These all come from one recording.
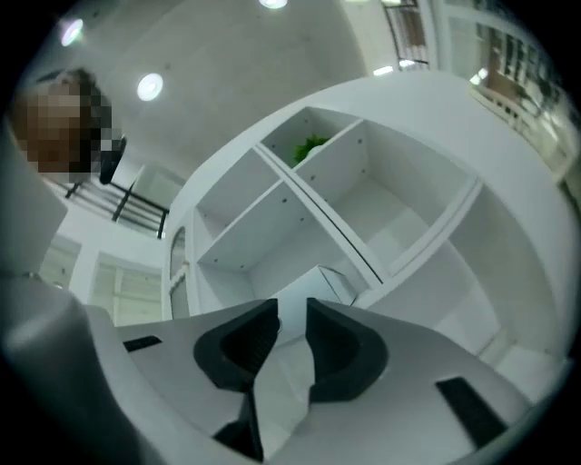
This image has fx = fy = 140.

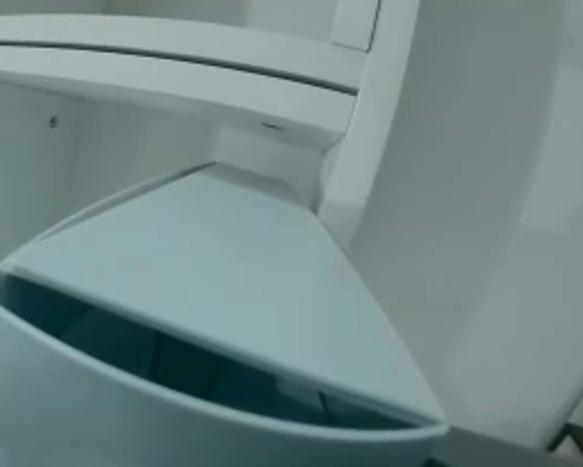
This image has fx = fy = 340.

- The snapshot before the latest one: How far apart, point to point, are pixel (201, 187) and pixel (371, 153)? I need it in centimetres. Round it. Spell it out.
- one hundred sixty-four centimetres
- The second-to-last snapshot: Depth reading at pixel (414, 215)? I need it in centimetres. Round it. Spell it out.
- thirty-six centimetres
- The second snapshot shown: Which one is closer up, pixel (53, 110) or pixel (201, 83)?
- pixel (201, 83)
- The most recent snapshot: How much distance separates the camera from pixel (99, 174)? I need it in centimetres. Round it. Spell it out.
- forty centimetres
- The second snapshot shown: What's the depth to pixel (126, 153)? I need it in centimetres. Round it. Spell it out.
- thirty-nine centimetres
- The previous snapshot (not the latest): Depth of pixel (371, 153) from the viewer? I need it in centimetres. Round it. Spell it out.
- thirty-eight centimetres
